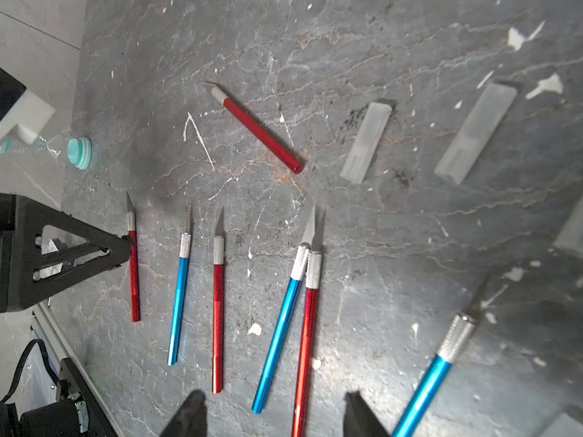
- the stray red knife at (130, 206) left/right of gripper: Left.
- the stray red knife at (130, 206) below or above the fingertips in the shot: Above.
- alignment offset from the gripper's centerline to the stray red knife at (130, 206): Left by 17 cm and down by 4 cm.
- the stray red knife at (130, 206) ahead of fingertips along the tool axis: 26 cm.
